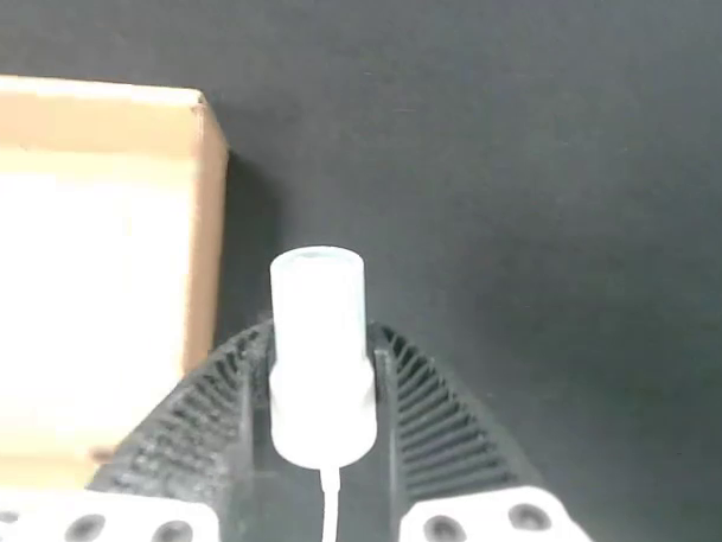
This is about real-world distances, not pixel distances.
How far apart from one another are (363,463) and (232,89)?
196 millimetres

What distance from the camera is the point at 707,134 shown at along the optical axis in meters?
0.277

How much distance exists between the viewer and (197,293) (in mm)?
220

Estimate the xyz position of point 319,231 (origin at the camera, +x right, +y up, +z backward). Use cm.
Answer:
(-2.0, 1.9, -26.4)

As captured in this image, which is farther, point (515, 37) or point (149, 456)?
point (515, 37)

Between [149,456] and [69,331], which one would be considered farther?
[69,331]

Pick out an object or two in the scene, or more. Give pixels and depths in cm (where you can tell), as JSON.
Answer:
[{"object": "cardboard box", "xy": [98, 120], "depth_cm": 23.3}, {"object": "thin dip tube", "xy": [327, 511]}]

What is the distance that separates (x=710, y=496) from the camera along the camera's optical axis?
235mm

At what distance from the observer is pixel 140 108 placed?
8.63 inches

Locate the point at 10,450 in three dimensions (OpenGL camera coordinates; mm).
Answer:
(-156, -80, -240)

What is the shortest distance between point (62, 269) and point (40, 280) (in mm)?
11

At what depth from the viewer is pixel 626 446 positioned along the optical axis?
0.789ft

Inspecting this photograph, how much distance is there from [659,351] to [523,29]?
7.13 inches

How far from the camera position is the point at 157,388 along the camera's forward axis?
0.246 meters

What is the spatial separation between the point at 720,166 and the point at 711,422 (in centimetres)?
12.9

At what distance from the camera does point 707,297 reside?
257 mm

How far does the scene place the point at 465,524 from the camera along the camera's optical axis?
0.076 metres
